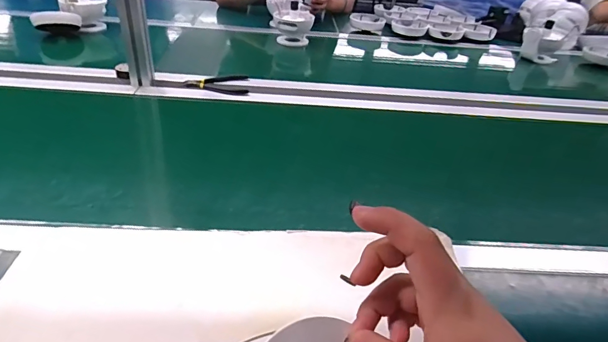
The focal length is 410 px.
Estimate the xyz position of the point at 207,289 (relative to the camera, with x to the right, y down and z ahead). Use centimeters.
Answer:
(-10.1, 12.5, 42.9)

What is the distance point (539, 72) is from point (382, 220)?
1.353 metres

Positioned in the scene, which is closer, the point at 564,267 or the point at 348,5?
the point at 564,267

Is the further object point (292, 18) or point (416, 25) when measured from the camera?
point (416, 25)

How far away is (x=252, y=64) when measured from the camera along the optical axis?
4.175 feet

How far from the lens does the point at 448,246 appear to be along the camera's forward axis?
0.502 meters

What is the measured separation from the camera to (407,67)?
148.5 cm

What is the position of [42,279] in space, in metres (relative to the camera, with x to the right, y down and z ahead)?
(-0.272, 0.113, 0.425)

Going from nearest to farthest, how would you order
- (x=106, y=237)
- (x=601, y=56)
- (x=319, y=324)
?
1. (x=319, y=324)
2. (x=106, y=237)
3. (x=601, y=56)

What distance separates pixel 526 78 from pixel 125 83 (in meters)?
1.170

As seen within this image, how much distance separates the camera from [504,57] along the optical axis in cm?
134.3

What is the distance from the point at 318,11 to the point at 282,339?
52.83 inches

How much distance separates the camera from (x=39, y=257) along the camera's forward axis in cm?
44.9

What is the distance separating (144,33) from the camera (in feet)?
2.706

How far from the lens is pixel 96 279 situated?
0.433 meters

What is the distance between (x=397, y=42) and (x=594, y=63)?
2.039ft

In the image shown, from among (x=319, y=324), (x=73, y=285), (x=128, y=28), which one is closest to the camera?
(x=319, y=324)

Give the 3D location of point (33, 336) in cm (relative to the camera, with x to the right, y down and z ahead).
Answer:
(-24.7, 15.0, 37.2)

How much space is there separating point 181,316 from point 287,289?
0.107 metres

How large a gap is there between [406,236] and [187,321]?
0.932 feet

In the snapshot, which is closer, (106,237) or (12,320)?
(12,320)

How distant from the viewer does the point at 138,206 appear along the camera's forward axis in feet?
1.803

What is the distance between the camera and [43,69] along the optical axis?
2.902 feet
